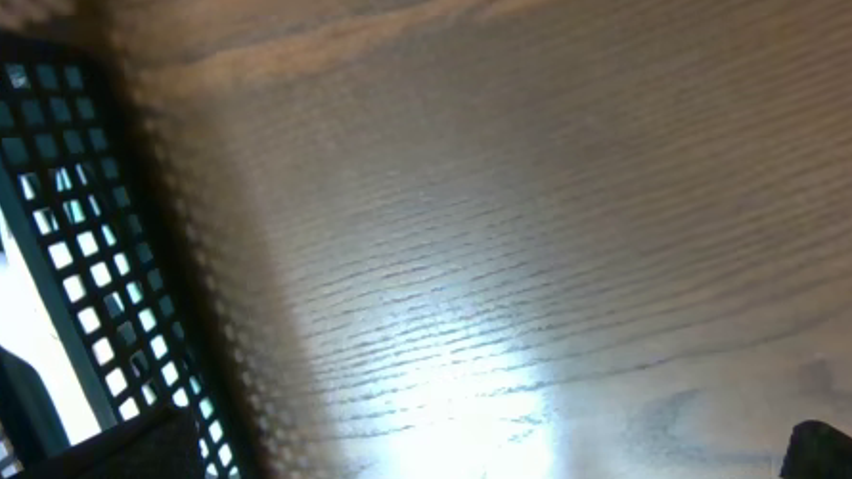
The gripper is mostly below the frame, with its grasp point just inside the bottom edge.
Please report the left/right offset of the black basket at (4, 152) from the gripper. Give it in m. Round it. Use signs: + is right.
-0.15
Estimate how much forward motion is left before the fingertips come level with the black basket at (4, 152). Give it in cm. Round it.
11
